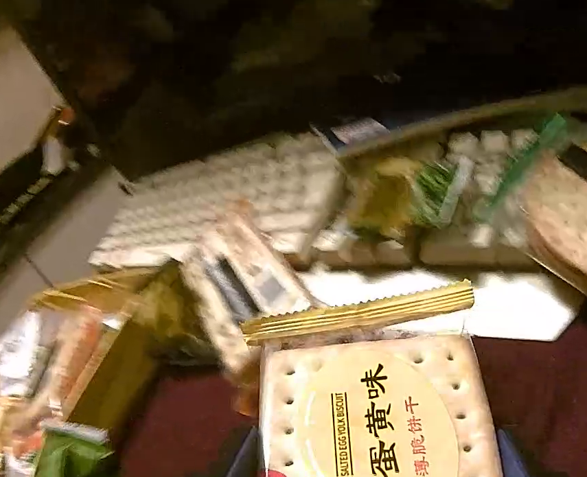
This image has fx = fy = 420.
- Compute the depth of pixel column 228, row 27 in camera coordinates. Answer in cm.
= 30.4
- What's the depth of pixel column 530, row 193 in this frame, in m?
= 0.156
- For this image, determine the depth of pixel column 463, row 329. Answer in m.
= 0.122
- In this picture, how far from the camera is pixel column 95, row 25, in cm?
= 34.8
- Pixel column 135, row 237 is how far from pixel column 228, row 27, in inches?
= 7.9
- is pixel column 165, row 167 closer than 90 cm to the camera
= Yes
